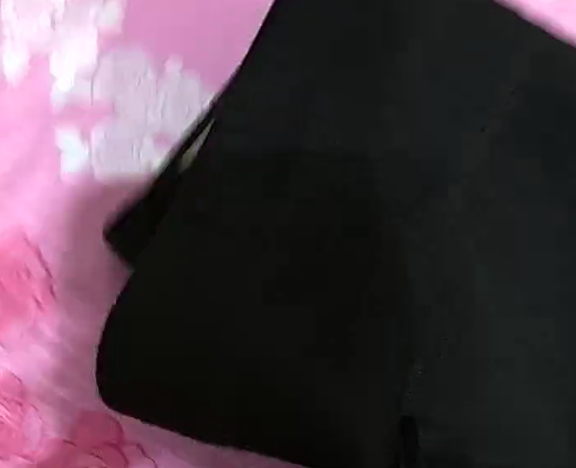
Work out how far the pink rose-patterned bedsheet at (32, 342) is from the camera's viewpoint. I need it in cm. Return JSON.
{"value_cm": 14.1}
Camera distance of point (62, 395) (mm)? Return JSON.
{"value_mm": 136}
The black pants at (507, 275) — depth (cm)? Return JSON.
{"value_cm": 15.3}
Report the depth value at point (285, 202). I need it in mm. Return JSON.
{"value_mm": 135}
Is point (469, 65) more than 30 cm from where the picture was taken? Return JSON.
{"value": false}
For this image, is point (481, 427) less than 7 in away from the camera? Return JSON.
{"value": true}
